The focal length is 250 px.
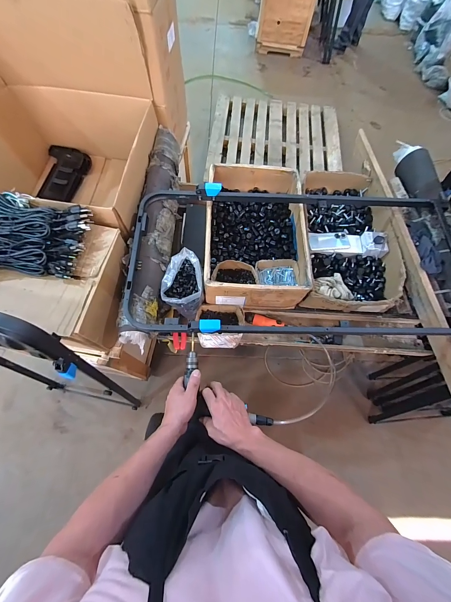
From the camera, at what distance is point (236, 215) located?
1.03 m

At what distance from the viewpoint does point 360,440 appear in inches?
55.56

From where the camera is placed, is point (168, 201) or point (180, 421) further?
point (168, 201)

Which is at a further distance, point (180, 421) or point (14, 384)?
point (14, 384)

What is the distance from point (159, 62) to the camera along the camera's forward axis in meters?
0.86

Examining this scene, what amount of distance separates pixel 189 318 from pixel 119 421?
3.107 ft

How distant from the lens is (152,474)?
49.3cm

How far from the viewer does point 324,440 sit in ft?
4.67

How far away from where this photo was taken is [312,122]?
2.29 metres

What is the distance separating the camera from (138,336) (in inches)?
28.88

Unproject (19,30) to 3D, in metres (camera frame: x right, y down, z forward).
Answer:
(-0.650, -0.853, 0.802)

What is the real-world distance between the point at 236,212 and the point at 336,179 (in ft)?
1.50

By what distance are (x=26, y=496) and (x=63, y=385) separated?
1.803ft

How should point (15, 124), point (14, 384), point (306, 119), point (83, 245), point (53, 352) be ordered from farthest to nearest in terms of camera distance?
point (306, 119)
point (14, 384)
point (15, 124)
point (83, 245)
point (53, 352)

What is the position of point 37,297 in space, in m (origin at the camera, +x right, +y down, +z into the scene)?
(-0.513, -0.011, 0.691)

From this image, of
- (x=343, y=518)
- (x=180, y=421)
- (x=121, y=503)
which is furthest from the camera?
(x=180, y=421)

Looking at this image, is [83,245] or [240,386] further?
[240,386]

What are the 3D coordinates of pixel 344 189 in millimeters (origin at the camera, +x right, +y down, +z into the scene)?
(520, -485, 1108)

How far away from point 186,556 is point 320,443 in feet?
4.50

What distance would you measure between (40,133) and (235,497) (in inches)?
57.81

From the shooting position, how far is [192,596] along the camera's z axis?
240 millimetres

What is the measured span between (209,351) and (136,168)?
40.83 inches

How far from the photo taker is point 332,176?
1073 mm
